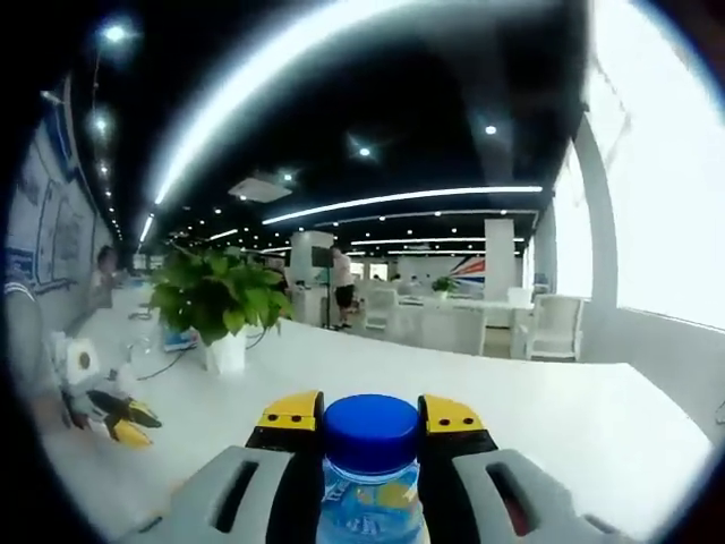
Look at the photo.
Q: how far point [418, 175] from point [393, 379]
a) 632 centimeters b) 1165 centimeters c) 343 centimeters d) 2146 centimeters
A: c
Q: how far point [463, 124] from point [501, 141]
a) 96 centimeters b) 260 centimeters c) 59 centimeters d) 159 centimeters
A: c
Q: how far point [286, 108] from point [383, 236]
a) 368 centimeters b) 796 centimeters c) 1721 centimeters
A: a
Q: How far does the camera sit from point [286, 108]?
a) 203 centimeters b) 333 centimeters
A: a
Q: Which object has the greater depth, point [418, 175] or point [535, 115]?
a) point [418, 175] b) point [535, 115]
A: a
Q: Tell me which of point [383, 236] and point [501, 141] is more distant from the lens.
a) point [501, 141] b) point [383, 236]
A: b
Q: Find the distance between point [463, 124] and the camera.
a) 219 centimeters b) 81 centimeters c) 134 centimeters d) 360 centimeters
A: a
